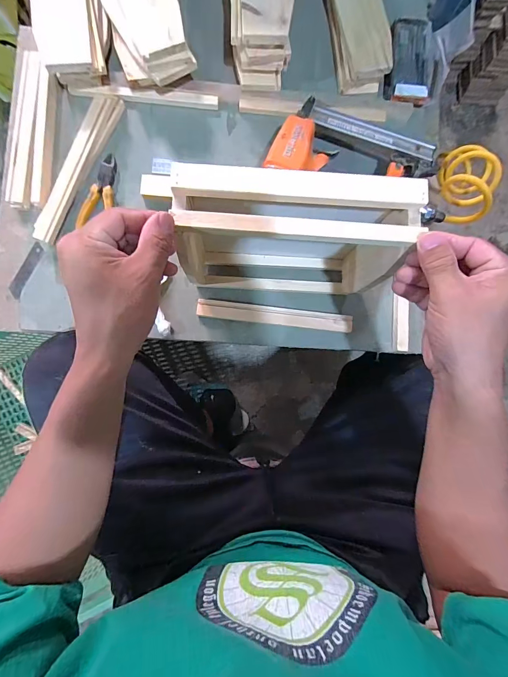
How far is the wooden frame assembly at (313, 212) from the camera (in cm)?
37.9
